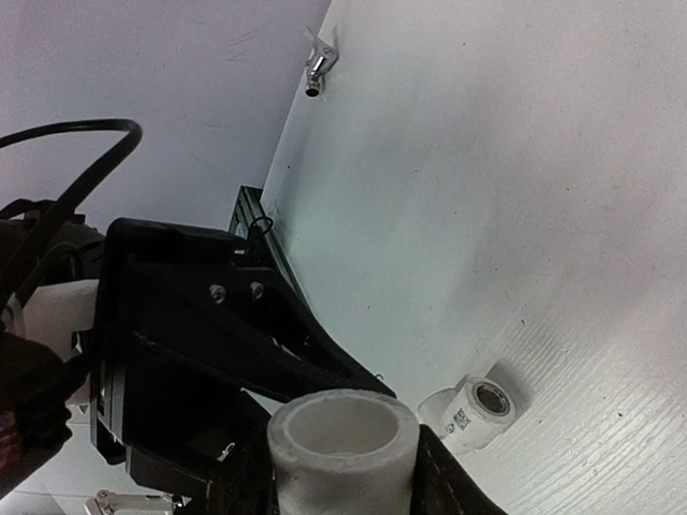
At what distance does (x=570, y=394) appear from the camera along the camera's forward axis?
169mm

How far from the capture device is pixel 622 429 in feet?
0.451

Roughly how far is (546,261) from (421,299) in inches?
4.45

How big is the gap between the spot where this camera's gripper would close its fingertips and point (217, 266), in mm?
75

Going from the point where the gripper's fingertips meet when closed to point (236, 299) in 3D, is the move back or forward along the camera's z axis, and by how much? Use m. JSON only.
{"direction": "forward", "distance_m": 0.029}

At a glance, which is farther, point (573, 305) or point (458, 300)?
point (458, 300)

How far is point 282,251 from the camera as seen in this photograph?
546 mm

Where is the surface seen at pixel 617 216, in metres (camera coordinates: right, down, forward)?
(0.149, -0.022, 0.155)

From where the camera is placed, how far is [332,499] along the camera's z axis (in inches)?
2.75

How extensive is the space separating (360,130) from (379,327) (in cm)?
21.0

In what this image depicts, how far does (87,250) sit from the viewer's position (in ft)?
0.507

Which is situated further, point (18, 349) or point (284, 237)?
point (284, 237)

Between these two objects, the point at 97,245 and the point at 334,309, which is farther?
the point at 334,309

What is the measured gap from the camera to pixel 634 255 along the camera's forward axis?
146mm

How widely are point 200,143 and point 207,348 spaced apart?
1.851ft

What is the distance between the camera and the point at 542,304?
0.636 feet

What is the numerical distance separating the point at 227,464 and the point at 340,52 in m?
0.494

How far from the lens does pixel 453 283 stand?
0.848 feet

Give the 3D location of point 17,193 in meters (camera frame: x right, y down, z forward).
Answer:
(-0.562, -0.114, 0.478)

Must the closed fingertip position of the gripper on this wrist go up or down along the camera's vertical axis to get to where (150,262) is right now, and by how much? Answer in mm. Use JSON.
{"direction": "up", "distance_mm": 50}

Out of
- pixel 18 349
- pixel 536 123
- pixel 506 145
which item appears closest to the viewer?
pixel 18 349

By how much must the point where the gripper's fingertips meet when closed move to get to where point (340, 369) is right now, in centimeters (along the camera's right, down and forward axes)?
(-0.1, -1.7, 1.7)

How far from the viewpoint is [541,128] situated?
199 millimetres

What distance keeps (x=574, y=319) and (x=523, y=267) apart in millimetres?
47

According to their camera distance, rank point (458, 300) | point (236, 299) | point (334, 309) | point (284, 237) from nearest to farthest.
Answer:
point (236, 299) < point (458, 300) < point (334, 309) < point (284, 237)

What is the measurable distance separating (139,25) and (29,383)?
563mm

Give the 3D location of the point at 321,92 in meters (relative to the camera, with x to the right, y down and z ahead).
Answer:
(-0.020, -0.231, 0.482)
